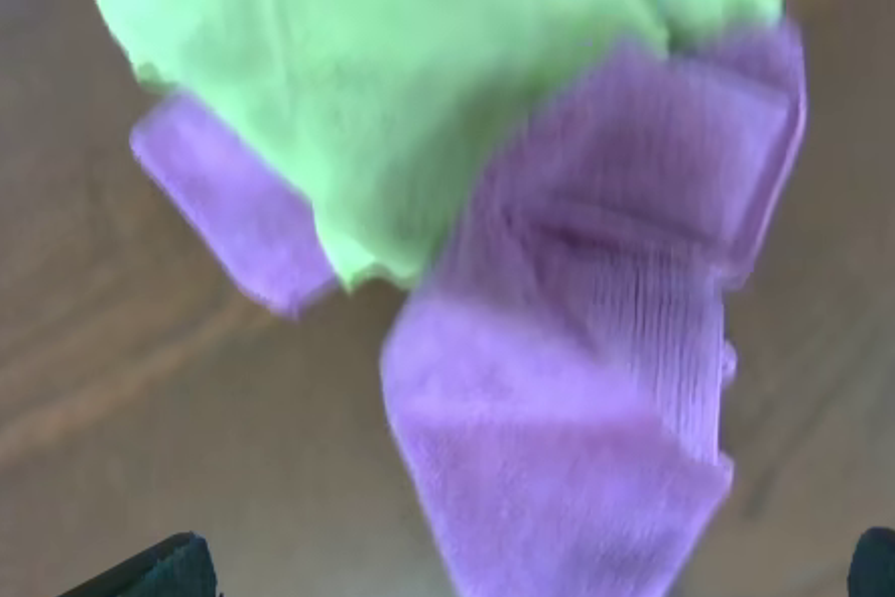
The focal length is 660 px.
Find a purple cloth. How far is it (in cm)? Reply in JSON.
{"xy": [242, 206], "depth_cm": 27.0}
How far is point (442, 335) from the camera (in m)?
0.243
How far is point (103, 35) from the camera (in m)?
0.312
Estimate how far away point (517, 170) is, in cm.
22.0
